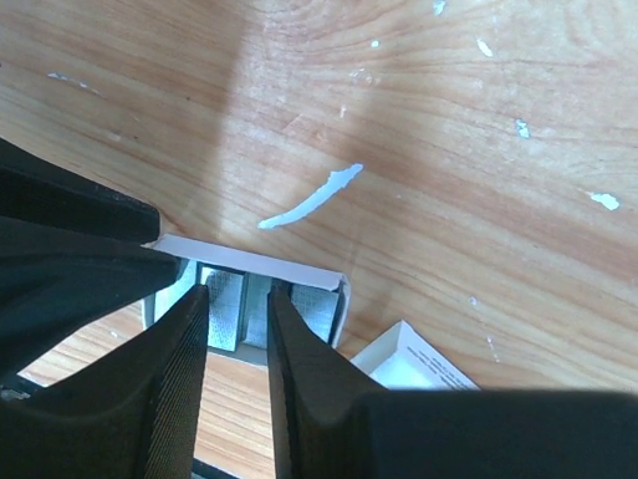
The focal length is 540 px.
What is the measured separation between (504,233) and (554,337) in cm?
3.3

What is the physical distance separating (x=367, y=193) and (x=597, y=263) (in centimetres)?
5.9

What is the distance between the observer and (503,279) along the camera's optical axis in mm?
147

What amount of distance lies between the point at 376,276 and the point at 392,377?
2.7 cm

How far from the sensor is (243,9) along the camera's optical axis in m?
0.131

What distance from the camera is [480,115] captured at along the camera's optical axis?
13.2 cm

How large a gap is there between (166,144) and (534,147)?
96mm

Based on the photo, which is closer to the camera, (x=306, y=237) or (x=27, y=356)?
(x=27, y=356)

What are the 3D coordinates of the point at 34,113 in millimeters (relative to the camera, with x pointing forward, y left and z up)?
(151, 86, 38)

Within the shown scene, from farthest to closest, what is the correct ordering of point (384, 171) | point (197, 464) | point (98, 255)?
point (197, 464)
point (384, 171)
point (98, 255)

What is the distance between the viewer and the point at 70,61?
14.3 centimetres

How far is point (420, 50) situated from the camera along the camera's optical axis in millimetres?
129

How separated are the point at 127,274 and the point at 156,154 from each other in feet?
0.132

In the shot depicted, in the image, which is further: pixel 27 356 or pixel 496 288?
pixel 496 288

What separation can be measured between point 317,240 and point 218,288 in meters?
0.032

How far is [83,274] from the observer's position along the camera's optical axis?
4.58 inches

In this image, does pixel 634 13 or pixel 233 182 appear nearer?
pixel 634 13

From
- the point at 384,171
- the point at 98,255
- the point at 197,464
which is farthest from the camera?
the point at 197,464

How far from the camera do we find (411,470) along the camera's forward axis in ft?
0.106

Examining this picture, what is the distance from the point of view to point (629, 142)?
0.130 m

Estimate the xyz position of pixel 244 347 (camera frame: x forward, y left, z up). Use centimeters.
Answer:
(15.9, 2.3, -3.2)

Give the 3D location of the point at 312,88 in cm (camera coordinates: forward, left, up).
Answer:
(13.6, 0.2, 3.8)

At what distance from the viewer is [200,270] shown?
152 mm
